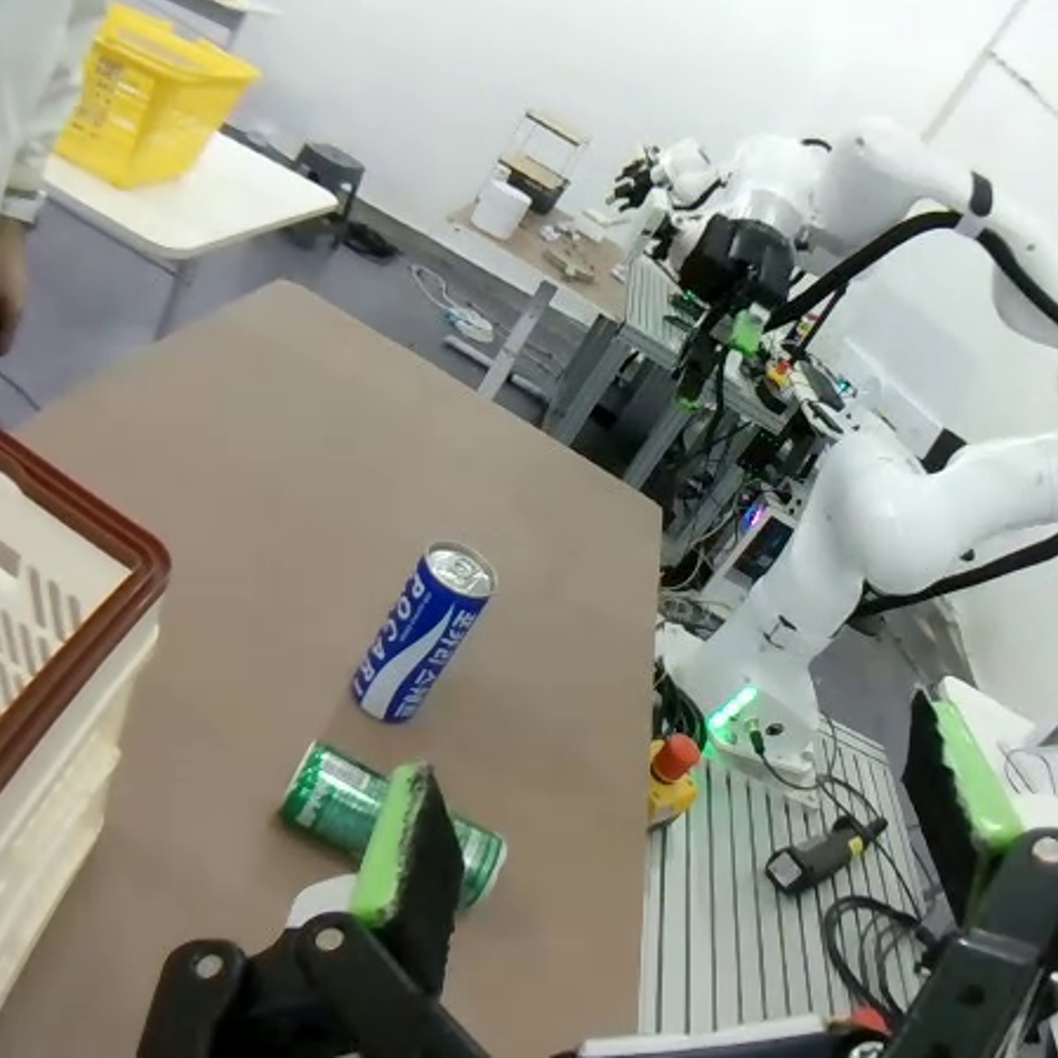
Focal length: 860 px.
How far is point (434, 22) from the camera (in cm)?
320.8
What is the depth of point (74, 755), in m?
0.25
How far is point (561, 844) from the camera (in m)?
0.57
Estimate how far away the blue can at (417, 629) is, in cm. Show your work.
True size ≈ 4.8 cm
Edges: (390, 614), (453, 651)
Size in the image = √((453 - 390)² + (651 - 614)²) = 73 px
Depth = focal length · true size / size in the image = 860 · 4.8 / 73 = 56.5 cm
